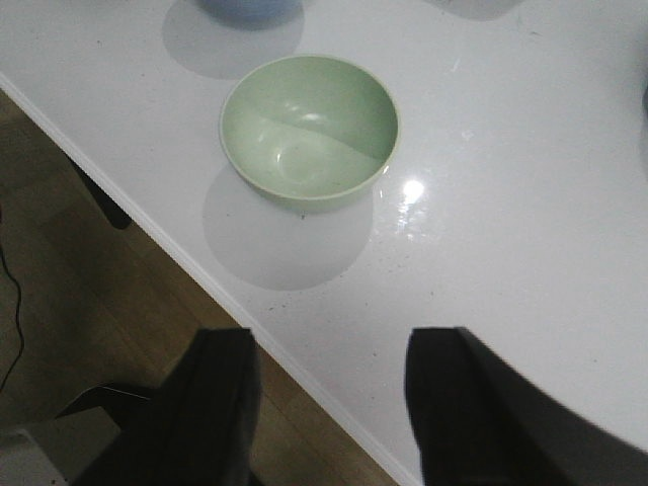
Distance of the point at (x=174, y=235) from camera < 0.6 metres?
Yep.
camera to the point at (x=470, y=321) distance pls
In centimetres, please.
36.5 centimetres.
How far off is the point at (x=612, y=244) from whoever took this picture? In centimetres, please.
39.6 centimetres.
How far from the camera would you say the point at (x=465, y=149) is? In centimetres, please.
43.3 centimetres.
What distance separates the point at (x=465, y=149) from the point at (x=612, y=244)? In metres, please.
0.137 metres.
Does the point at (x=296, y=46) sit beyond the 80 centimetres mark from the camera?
Nope.
